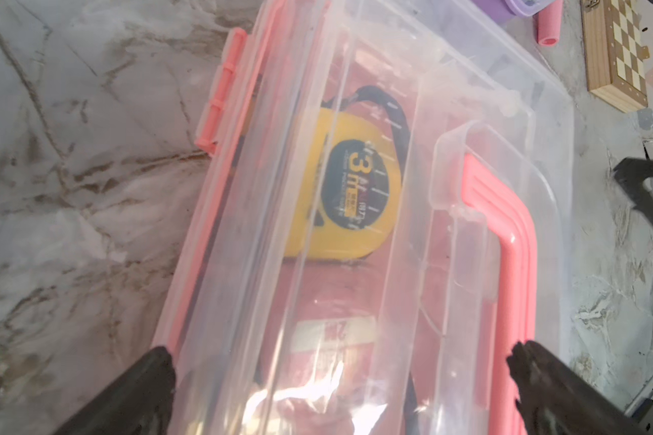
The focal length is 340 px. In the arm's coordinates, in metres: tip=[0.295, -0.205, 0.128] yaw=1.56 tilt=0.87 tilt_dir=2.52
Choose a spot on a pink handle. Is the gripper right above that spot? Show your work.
Pink handle: pixel (546, 39)
Where the gripper would land: (231, 305)
Error right in the picture ≈ 0.343 m
Error up in the picture ≈ 0.253 m
Picture right, in the arm's axes = (cos(yaw), sin(yaw)) = (cos(1.56), sin(1.56)) = (0.011, 1.000)
Picture up, in the arm's axes = (-sin(yaw), cos(yaw)) = (-1.000, 0.011)
Move = error right · picture right + error up · picture up = 0.343 · (0.011, 1.000) + 0.253 · (-1.000, 0.011) = (-0.249, 0.346) m
Goal = tip + move = (0.295, -0.205) + (-0.249, 0.346) = (0.046, 0.141) m
Distance to move = √((-0.249)² + 0.346²) = 0.426 m
Lined up (within 0.02 m)? 0.426 ≥ 0.02, so no
